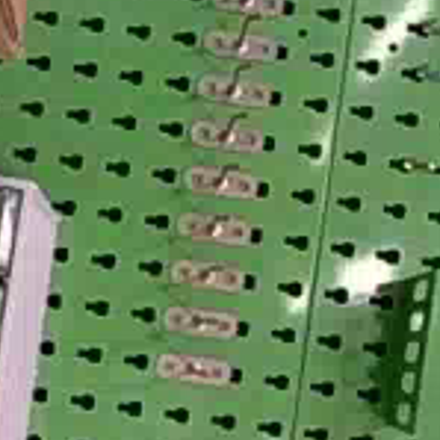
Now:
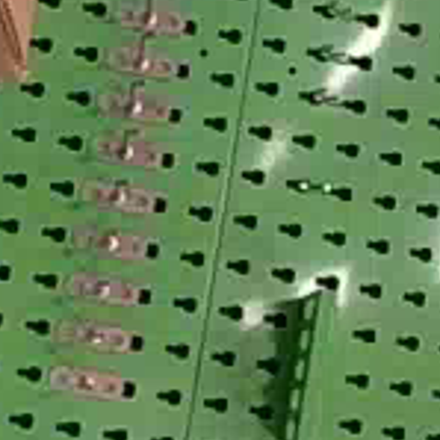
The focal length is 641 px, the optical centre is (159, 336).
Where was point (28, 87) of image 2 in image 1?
[127, 75]
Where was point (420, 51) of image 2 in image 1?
out of view
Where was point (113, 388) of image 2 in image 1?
[220, 374]
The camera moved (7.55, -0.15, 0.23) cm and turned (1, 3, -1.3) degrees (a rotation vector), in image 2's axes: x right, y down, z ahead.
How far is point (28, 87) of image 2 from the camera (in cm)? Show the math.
Same point in image 1: (127, 75)
Lens distortion: small
Corrected for the turn = (127, 75) rotated by (-1, -3, 1.3) degrees = (99, 86)
Parallax in x = 99 − 28 = 71 px
Pixels from centre = 99 − 159 = -60 px
Depth = (focal length × move right − pixels from centre × move ahead) ÷ parallax = (641 × 7.55 − (-60) × 0.23) ÷ 71 = (4839.55 − (-13.8)) ÷ 71 = 4853.35 ÷ 71 = 68.4 cm
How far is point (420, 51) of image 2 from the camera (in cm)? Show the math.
Same point in image 1: out of view, so can't triangulate
Depth ≈ 69.9 cm
